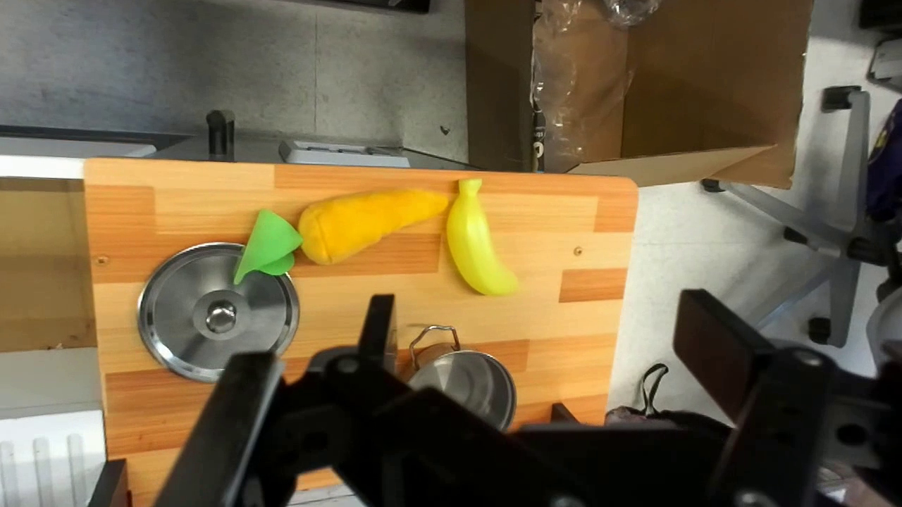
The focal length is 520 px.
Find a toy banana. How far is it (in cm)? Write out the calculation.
Location: (487, 273)
Opposite edges: (458, 196), (494, 294)
Size in pixels = √((494 − 458)² + (294 − 196)²) = 104 px
Physical size ≈ 7.6 cm
Distance = focal length × physical size ÷ size in pixels = 520 × 7.6 ÷ 104 = 38.0 cm
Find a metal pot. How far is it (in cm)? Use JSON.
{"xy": [449, 368], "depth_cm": 39.6}
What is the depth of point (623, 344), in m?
1.20
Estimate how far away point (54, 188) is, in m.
0.36
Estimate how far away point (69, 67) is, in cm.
76.6
